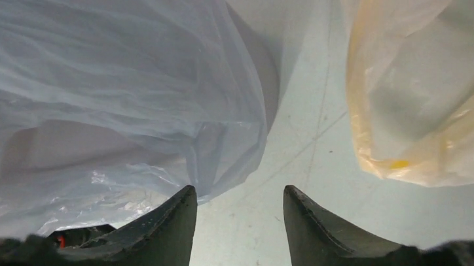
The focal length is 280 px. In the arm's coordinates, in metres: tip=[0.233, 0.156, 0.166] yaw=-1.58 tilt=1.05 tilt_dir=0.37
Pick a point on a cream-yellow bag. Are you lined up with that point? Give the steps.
Cream-yellow bag: at (431, 98)
Where the gripper would land if lowered vertically: (322, 179)
Gap right in the picture ≈ 0.093 m
Gap up in the picture ≈ 0.070 m
Picture right, in the arm's axes = (cos(yaw), sin(yaw)) = (cos(-1.58), sin(-1.58)) = (-0.009, -1.000)
Picture up, in the arm's axes = (-sin(yaw), cos(yaw)) = (1.000, -0.009)
Move = gap right * picture right + gap up * picture up = 0.093 * (-0.009, -1.000) + 0.070 * (1.000, -0.009) = (0.069, -0.094) m
New position = tip + move = (0.233, 0.156) + (0.069, -0.094) = (0.302, 0.062) m
Length of the move = sqrt(0.069^2 + (-0.094)^2) = 0.117 m
Lined up (within 0.02 m)? 0.117 >= 0.02, so no
